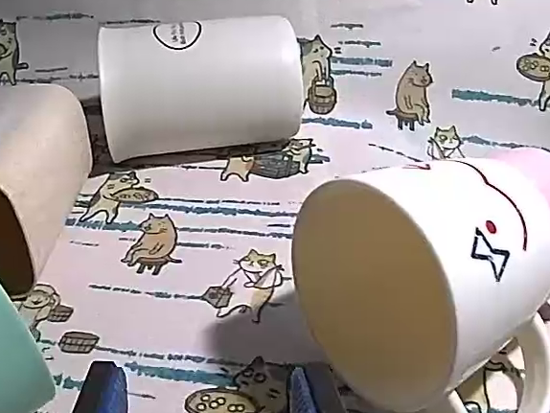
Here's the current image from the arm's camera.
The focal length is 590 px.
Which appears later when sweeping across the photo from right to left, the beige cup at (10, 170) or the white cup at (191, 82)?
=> the beige cup
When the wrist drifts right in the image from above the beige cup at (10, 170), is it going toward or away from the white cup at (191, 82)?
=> toward
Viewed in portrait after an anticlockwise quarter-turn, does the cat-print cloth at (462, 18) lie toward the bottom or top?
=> top
